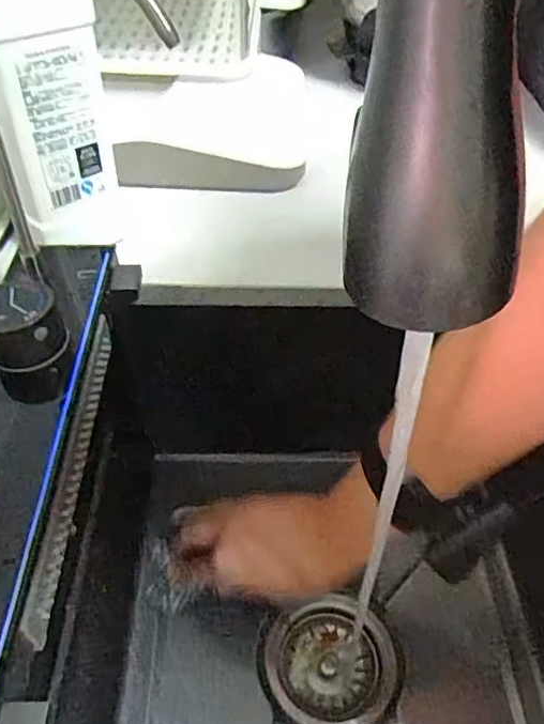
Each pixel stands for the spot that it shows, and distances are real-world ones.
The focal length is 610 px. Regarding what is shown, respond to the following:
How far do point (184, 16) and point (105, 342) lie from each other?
0.403 m

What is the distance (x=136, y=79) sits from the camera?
1.715 feet

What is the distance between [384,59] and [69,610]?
1.167 feet

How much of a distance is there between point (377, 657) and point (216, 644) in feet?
0.450

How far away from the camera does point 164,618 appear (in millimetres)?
510

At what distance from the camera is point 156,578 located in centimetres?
52.0

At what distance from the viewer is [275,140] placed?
585 mm

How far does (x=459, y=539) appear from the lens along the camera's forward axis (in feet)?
1.311

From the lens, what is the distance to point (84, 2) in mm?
400

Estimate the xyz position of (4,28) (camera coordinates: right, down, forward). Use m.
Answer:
(-0.169, -0.212, 0.384)

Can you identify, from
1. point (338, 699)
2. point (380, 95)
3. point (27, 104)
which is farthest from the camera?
point (338, 699)

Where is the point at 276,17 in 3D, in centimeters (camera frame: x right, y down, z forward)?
(0.6, -42.0, 73.3)

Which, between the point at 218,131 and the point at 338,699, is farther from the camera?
the point at 218,131

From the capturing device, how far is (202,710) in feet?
1.568

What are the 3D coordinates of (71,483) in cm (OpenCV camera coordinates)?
(-11.5, 7.0, 35.0)

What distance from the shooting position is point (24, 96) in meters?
0.415

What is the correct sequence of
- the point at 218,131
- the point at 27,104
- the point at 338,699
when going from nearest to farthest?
the point at 27,104 < the point at 338,699 < the point at 218,131

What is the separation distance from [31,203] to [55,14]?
133 millimetres

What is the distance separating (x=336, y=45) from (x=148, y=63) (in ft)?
1.106

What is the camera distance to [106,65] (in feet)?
1.691

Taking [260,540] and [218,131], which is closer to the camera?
[260,540]

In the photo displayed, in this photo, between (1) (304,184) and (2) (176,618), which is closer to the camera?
(2) (176,618)

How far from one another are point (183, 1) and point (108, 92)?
0.201 meters
